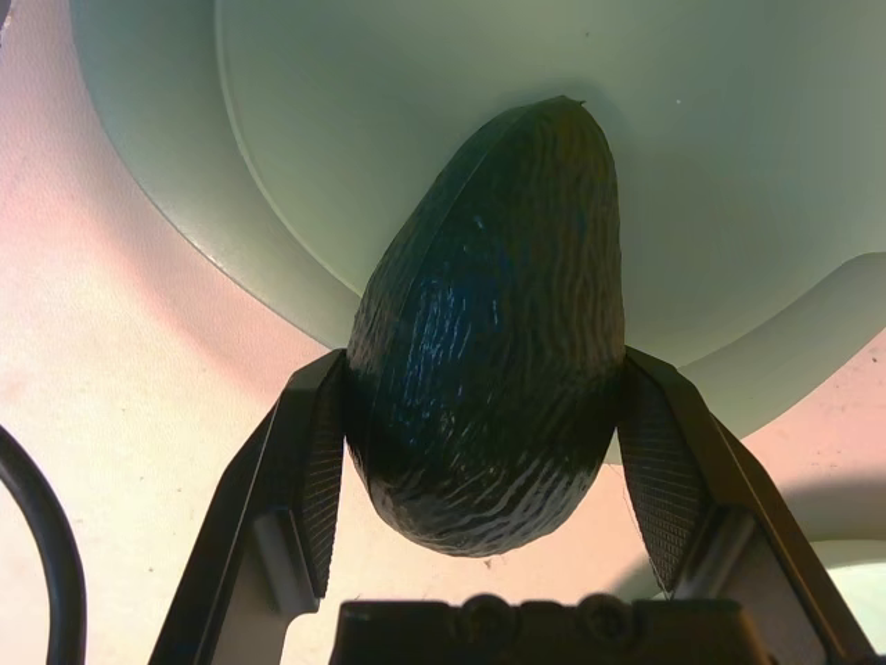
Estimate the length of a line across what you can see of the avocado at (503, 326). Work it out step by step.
Real span ≈ 5.5 cm
Opposite edges: (353, 326), (623, 326)
Span in pixels = 623 - 353 = 270 px
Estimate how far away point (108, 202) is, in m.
0.148
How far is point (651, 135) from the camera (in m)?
0.136
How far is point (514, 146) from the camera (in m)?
0.100
